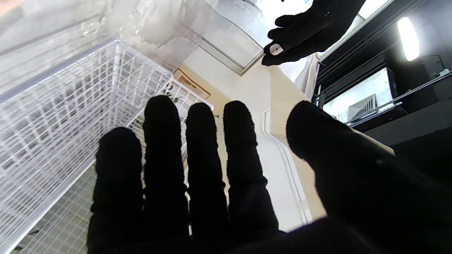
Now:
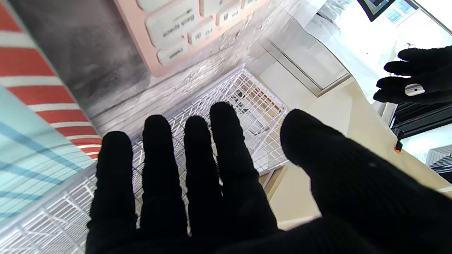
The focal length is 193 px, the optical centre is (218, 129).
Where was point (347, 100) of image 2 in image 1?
[266, 77]
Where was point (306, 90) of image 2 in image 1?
[230, 71]
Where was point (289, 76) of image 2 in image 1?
[212, 59]
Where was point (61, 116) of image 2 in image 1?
out of view
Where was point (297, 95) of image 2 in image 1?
[223, 77]
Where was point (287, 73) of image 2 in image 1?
[210, 57]
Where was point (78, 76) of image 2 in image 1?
out of view
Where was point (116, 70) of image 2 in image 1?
out of view
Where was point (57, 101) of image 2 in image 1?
out of view
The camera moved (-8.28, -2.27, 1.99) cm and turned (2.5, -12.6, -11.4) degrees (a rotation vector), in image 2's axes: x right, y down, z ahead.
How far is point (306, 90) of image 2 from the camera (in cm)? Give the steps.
Match in image 1: (230, 71)
Lens distortion: small
Corrected for the turn = (230, 71) rotated by (-2.5, 12.6, 11.4) degrees = (284, 86)
Disparity in x = 284 - 306 = -22 px
Pixels from centre = 284 - 218 = 66 px
Depth = (focal length * move right - pixels from centre * move ahead) / disparity = (193 * (-8.28) - 66 * 1.99) / (-22) = (-1598.04 - 131.34) / (-22) = -1729.38 / (-22) = 78.6 cm
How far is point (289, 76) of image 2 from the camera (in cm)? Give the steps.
Match in image 1: (212, 59)
Lens distortion: small
Corrected for the turn = (212, 59) rotated by (-2.5, 12.6, 11.4) degrees = (268, 71)
Disparity in x = 268 - 289 = -21 px
Pixels from centre = 268 - 218 = 50 px
Depth = (focal length * move right - pixels from centre * move ahead) / disparity = (193 * (-8.28) - 50 * 1.99) / (-21) = (-1598.04 - 99.5) / (-21) = -1697.54 / (-21) = 80.8 cm
